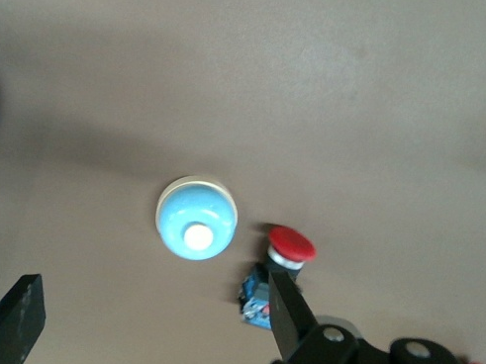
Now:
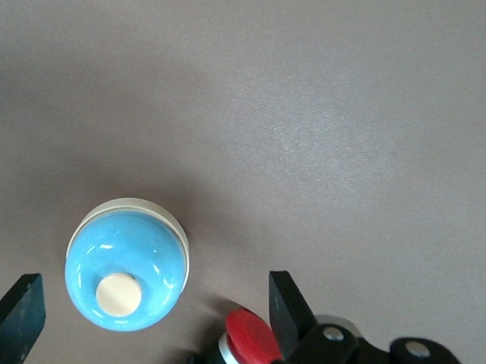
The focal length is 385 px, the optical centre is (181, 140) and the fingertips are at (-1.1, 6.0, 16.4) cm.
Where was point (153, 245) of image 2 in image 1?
[209, 203]
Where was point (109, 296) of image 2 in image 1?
[192, 239]
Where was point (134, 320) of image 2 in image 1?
[211, 250]
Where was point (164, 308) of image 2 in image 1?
[228, 238]
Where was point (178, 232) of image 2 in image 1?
[222, 190]
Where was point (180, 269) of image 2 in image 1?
[231, 212]
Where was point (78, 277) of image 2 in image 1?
[170, 234]
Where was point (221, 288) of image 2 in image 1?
[261, 217]
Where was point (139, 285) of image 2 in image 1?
[208, 228]
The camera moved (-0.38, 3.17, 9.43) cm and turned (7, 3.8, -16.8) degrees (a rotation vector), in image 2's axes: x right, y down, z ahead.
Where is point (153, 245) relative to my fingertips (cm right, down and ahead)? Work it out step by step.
In image 1: (209, 203)
Lens distortion: small
With the camera's turn undone = (209, 203) rotated by (-7, -3.8, 16.8) degrees = (157, 254)
Parallax in y = 254 - 245 = 9 px, too small to triangulate
Depth: about 17.4 cm
Right of the camera = (x - centre x) * depth / focal length = (153 - 181) * 17.4 / 385 = -1.3 cm
Down from the camera = (y - centre y) * depth / focal length = (245 - 140) * 17.4 / 385 = 4.7 cm
Offset = (right, down, depth) - fingertips = (-1.3, 4.7, 17.4) - (-1.1, 6.0, 16.4) = (-0.2, -1.3, 1.0) cm
Between the fingers? maybe
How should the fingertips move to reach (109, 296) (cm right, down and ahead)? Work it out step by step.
In image 1: (192, 239)
Lens distortion: small
With the camera's turn undone = (192, 239) rotated by (-7, -3.8, 16.8) degrees = (129, 286)
Parallax in x = 129 - 109 = 20 px
Pixels from centre = 129 - 181 = -52 px
Depth = (focal length * move right - pixels from centre * move ahead) / parallax = (385 * (-0.38) - (-52) * 9.43) / 20 = (-146.3 - (-490.36)) / 20 = 344.06 / 20 = 17.2 cm
Right of the camera = (x - centre x) * depth / focal length = (109 - 181) * 17.2 / 385 = -3.2 cm
Down from the camera = (y - centre y) * depth / focal length = (296 - 140) * 17.2 / 385 = 7.0 cm
Offset = (right, down, depth) - fingertips = (-3.2, 7.0, 17.2) - (-1.1, 6.0, 16.4) = (-2.1, 1.0, 0.8) cm
Between the fingers? maybe
